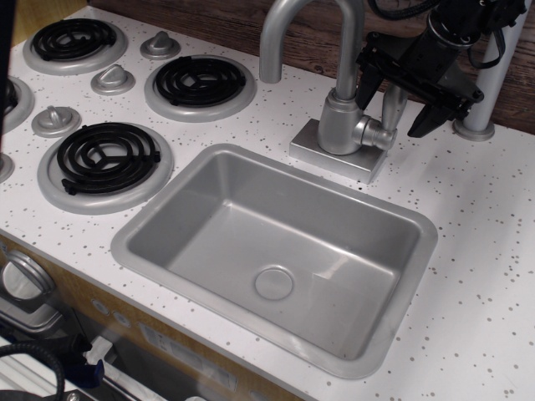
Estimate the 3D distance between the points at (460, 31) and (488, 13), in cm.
2.0
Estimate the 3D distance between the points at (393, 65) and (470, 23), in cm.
8.6
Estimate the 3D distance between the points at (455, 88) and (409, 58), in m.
0.043
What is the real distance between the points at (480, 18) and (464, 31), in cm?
1.2
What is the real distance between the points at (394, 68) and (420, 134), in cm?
6.3
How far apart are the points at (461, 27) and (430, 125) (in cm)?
9.9
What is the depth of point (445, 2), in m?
0.346
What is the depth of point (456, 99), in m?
0.405
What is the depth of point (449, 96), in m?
0.405
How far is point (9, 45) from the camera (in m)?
0.117
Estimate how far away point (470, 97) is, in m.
0.395
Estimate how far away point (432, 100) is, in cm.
41.7
